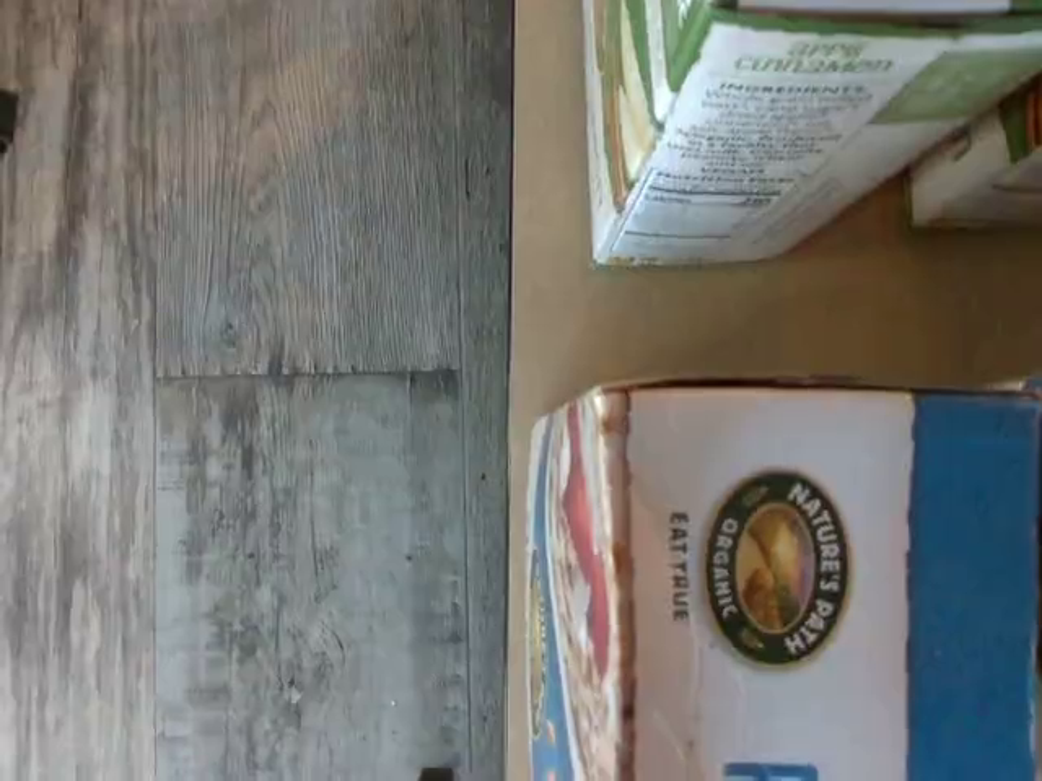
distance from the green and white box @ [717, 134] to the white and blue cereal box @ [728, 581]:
9.4 centimeters.
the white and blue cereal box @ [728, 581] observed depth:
14.5 centimeters.
